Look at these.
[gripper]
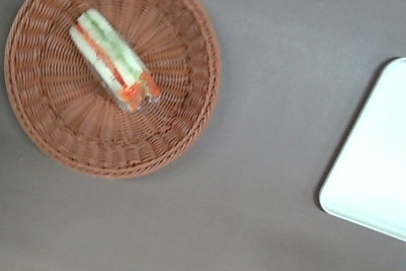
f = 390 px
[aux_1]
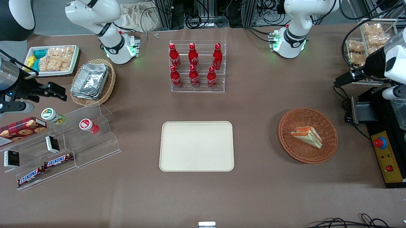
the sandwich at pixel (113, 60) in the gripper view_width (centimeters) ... 5
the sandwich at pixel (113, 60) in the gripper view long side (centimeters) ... 14
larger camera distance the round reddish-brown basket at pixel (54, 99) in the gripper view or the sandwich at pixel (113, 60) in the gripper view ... round reddish-brown basket
